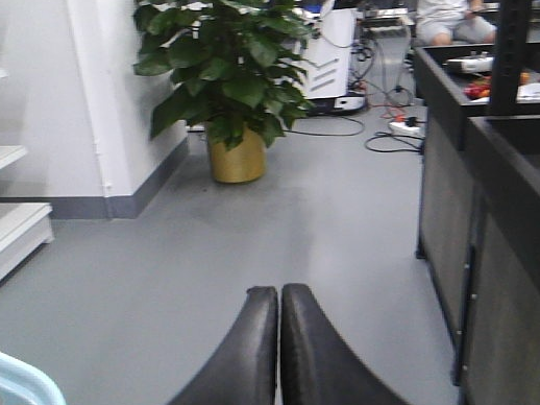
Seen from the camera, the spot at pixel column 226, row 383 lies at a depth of 8cm.
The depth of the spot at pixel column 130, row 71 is 234cm.
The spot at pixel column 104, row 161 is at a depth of 232cm.
